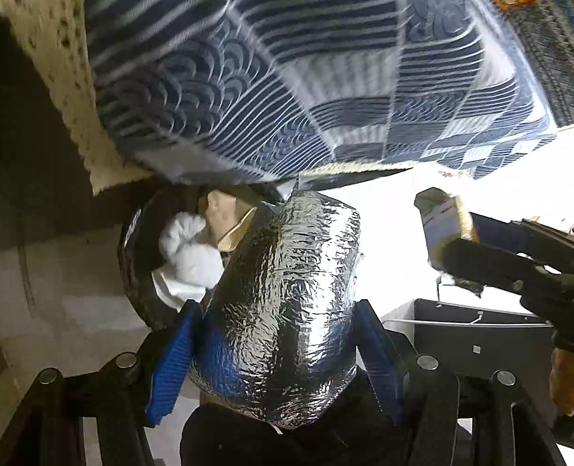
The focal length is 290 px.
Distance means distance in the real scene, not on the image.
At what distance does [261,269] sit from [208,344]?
3.3 cm

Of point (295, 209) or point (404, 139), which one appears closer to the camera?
point (295, 209)

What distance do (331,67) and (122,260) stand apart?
29.8cm

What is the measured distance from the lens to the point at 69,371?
2.014 ft

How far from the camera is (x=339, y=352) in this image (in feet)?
0.306

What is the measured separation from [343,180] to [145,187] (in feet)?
1.748

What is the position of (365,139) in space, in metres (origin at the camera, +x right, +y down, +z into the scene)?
(0.096, -0.114, 0.330)

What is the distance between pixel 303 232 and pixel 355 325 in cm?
4.2

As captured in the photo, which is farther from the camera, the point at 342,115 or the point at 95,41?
the point at 342,115

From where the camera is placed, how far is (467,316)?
1.014 meters

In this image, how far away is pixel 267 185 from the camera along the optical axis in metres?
0.422

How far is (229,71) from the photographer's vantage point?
4.83 inches

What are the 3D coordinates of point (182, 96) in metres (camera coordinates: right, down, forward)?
(-0.049, -0.064, 0.118)

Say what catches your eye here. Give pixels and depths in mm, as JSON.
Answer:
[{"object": "crumpled silver foil bag", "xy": [287, 295], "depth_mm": 88}, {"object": "dark box", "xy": [479, 341], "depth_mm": 930}, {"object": "black trash bin", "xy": [134, 267], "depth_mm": 315}]

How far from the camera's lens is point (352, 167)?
457 millimetres

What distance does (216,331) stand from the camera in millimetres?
91

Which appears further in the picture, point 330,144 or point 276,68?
point 330,144

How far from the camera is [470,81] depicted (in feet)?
0.562
